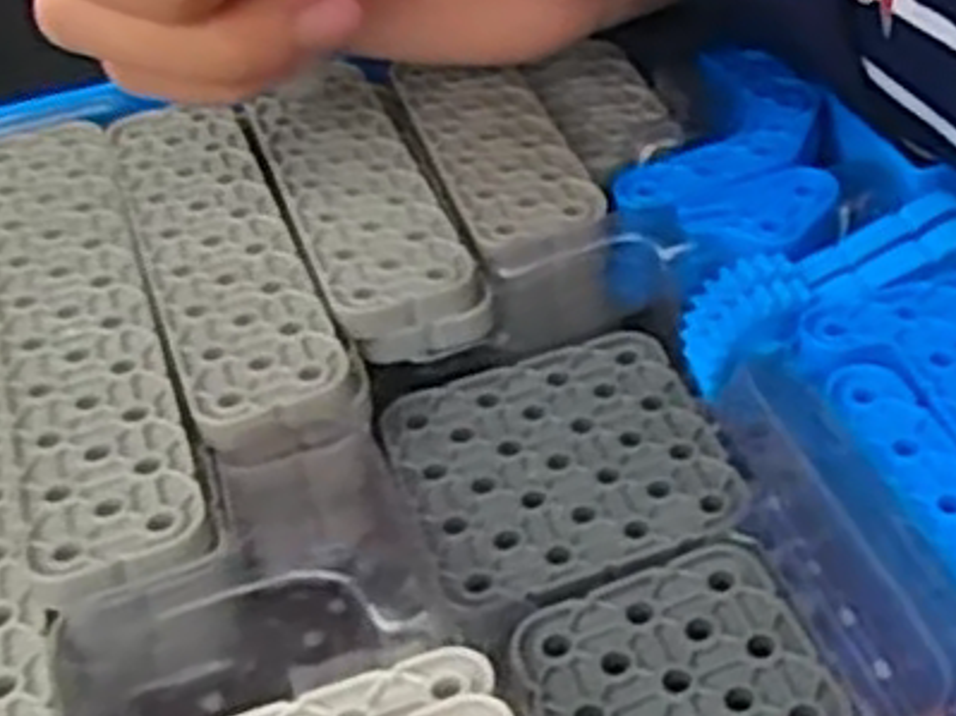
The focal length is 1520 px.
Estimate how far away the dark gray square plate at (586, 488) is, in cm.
24.7
